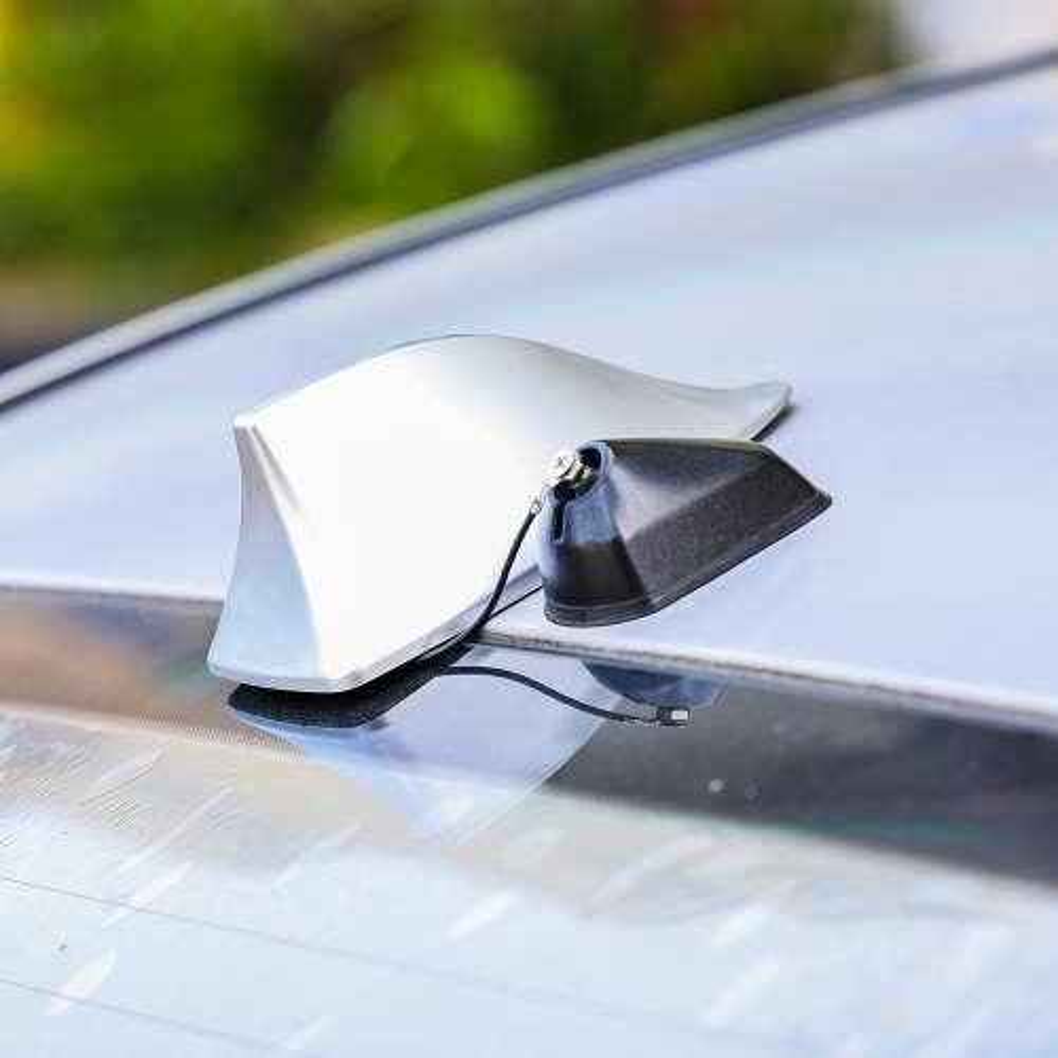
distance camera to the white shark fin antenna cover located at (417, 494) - 492 mm
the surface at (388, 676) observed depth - 482 mm
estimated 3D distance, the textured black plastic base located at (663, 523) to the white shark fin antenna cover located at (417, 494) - 58 mm
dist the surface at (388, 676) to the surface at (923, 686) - 122 mm
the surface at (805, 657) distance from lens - 439 mm
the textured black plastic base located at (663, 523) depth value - 471 mm
